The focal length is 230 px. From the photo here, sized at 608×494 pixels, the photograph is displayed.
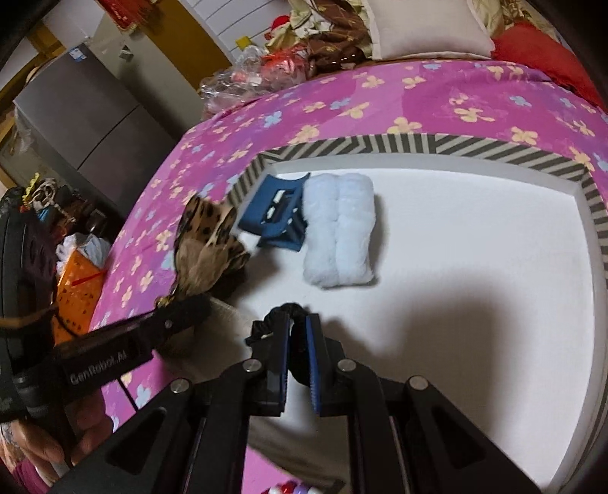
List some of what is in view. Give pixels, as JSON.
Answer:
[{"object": "black scrunchie", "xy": [293, 309]}]

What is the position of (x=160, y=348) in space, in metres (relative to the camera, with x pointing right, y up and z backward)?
(-0.106, -0.071, -0.156)

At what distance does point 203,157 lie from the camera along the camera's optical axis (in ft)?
1.545

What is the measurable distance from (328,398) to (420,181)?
0.558 ft

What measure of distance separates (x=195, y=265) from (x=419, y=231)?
0.504 feet

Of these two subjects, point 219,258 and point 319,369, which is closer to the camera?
point 319,369

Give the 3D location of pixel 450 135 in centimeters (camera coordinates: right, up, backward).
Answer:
(11.6, 9.2, -12.4)

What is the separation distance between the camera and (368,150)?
0.580ft

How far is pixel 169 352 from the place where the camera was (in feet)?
0.515

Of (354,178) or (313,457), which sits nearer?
(313,457)

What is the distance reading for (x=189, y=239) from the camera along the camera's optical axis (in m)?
0.144

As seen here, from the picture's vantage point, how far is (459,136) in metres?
0.120

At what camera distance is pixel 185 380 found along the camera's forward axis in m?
0.067

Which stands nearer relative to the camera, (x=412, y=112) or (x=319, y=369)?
(x=319, y=369)

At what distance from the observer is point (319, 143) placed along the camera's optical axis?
196mm

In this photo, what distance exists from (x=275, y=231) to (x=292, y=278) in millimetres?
38

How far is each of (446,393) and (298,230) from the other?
0.153m

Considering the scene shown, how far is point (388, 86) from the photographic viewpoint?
0.265 m
